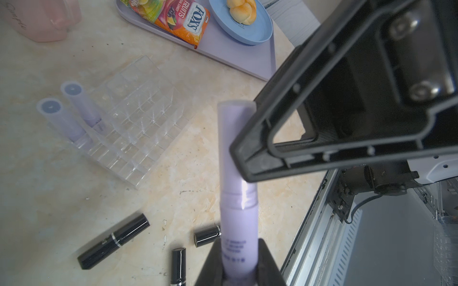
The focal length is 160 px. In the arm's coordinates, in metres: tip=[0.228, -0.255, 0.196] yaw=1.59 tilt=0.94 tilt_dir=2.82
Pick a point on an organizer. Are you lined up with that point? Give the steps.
Organizer: at (147, 112)
Going straight down, the gripper lands at: (185, 230)
Gap right in the image ≈ -0.085 m
Gap up in the image ≈ 0.173 m
Image right, in the arm's axes = (cos(yaw), sin(yaw)) = (cos(1.59), sin(1.59)) = (-0.019, 1.000)
Image up, in the arm's axes = (-sin(yaw), cos(yaw)) = (-1.000, -0.019)
Move = gap right * image right + gap up * image up = -0.085 * (-0.019, 1.000) + 0.173 * (-1.000, -0.019) = (-0.171, -0.088) m
Target = tip + move = (0.228, -0.255) + (-0.171, -0.088) = (0.057, -0.343) m
Length of the move = sqrt((-0.171)^2 + (-0.088)^2) = 0.192 m
Lined up (within 0.02 m)? 0.192 >= 0.02, so no
